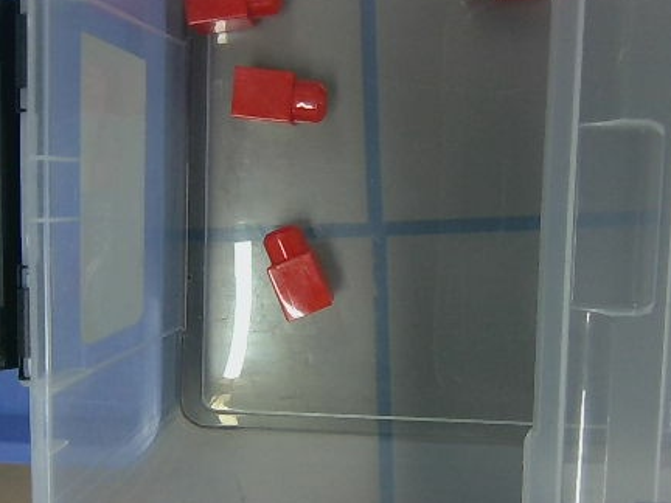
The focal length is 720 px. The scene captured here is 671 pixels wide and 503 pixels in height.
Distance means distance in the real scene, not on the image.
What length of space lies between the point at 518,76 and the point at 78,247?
294mm

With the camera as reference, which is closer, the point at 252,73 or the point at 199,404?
the point at 252,73

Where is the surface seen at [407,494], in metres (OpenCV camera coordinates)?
(0.050, 0.169, 0.496)

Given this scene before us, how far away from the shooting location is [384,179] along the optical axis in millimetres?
480

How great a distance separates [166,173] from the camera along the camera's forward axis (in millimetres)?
451

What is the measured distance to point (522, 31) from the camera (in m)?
0.467

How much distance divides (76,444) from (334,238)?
0.209 meters

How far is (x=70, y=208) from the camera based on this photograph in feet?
1.101

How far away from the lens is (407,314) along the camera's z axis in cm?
48.7

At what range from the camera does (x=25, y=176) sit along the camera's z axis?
0.322 metres

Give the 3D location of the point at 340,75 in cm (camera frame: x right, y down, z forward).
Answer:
(0.4, -11.5, 47.4)

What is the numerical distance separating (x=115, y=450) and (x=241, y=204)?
0.575 ft

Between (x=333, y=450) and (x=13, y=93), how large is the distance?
30.2 cm

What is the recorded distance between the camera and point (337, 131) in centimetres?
47.8

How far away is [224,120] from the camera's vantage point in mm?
479

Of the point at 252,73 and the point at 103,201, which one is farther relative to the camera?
the point at 252,73

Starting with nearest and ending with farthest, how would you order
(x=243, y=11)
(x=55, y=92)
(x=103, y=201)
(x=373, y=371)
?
(x=55, y=92), (x=103, y=201), (x=243, y=11), (x=373, y=371)

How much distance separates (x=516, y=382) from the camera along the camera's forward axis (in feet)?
1.601

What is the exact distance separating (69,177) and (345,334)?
0.222 m

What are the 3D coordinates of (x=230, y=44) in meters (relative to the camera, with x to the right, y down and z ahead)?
(-0.068, -0.135, 0.473)

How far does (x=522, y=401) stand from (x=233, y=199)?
24.0cm

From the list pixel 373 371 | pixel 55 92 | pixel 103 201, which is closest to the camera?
pixel 55 92

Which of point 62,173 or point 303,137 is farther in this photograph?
point 303,137
